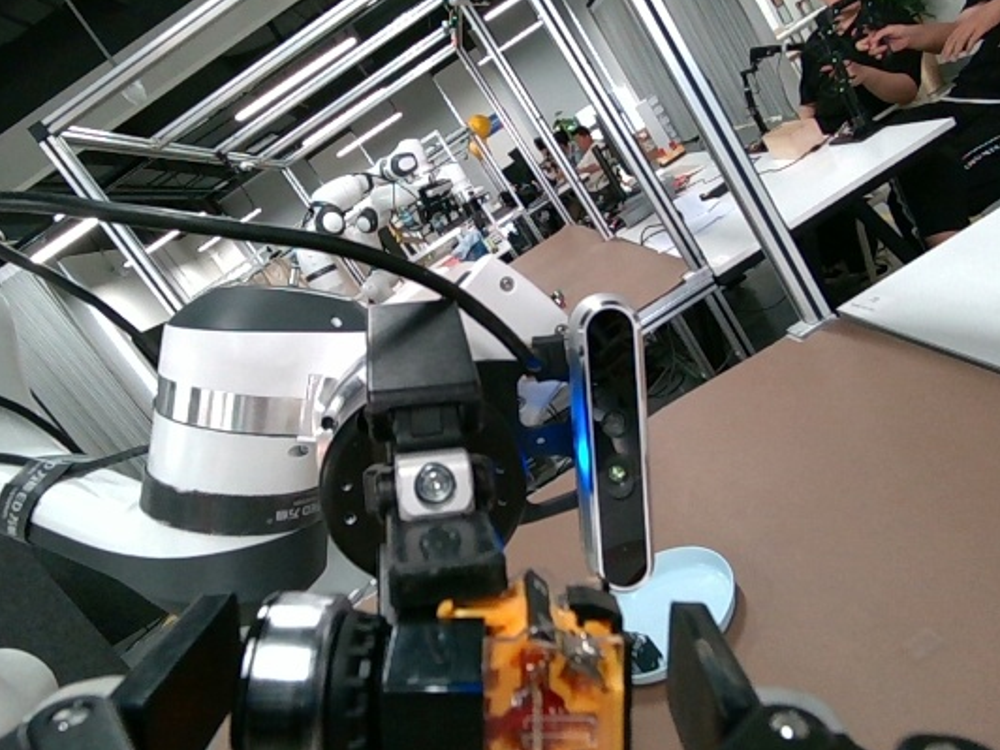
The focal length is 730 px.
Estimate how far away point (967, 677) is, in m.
0.542
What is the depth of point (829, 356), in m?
1.105
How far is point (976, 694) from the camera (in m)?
0.527
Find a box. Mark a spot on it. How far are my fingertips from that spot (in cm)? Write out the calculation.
Where the fingertips would meet: pixel (460, 615), depth ≈ 16.4 cm
Box: pixel (797, 136), depth ≈ 240.4 cm
Ahead = object depth − fingertip depth = 240.4 − 16.4 = 224.0 cm
Right of the fingertips ≈ 97.3 cm
Down from the fingertips ≈ -77.2 cm
Distance = √(ahead² + right² + down²) = √(224.0² + 97.3² + (-77.2)²) = 256.1 cm
